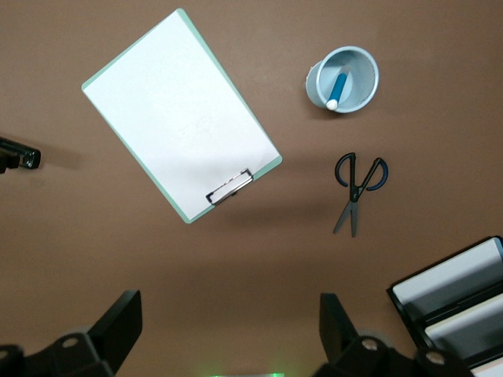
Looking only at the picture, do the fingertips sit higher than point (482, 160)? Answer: No.
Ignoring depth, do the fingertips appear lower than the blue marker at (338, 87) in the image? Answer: Yes.
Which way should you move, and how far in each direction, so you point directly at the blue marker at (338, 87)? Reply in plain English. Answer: 14.2 cm right and 17.9 cm up.
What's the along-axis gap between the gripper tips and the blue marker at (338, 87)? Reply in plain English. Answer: Still 31.7 cm.
